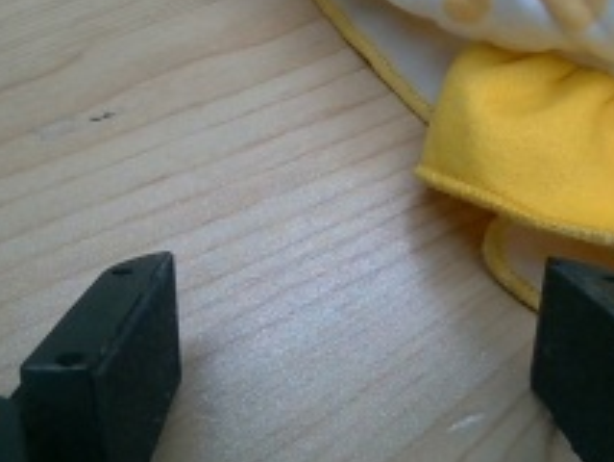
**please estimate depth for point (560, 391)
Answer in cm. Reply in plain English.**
The distance between the camera and point (560, 391) comes out to 8.7 centimeters.

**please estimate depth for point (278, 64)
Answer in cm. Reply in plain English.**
The distance between the camera and point (278, 64) comes out to 14.5 centimeters.

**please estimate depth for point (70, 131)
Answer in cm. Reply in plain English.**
The distance between the camera and point (70, 131) comes out to 13.3 centimeters.

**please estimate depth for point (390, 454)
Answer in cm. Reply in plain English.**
The distance between the camera and point (390, 454) comes out to 9.9 centimeters.

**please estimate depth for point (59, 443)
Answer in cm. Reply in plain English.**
The distance between the camera and point (59, 443) comes out to 6.4 centimeters.

